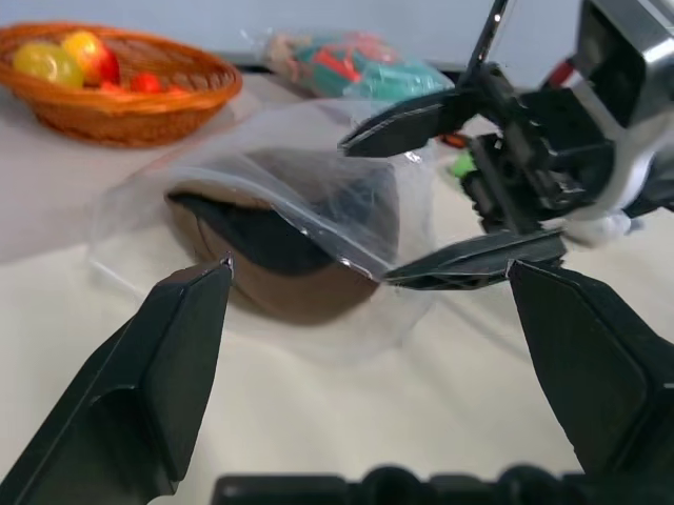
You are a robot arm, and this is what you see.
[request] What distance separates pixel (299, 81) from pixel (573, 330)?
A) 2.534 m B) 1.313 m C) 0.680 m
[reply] C) 0.680 m
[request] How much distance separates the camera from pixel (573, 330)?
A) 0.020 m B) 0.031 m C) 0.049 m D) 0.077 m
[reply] D) 0.077 m
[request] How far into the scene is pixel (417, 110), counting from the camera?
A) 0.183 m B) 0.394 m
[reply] A) 0.183 m
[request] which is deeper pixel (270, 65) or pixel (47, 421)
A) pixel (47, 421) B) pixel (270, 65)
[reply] B) pixel (270, 65)
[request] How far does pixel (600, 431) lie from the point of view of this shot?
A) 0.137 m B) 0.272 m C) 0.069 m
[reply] C) 0.069 m
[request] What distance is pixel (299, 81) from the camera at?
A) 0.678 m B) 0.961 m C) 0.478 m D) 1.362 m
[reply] A) 0.678 m
